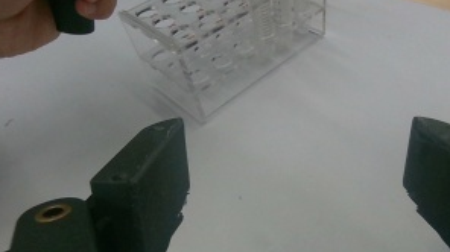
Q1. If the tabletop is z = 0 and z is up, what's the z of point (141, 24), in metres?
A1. 0.071 m

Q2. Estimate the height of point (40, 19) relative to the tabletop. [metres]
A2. 0.096 m

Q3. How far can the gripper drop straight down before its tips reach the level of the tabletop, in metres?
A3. 0.098 m

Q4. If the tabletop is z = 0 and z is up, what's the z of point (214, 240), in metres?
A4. 0.000 m

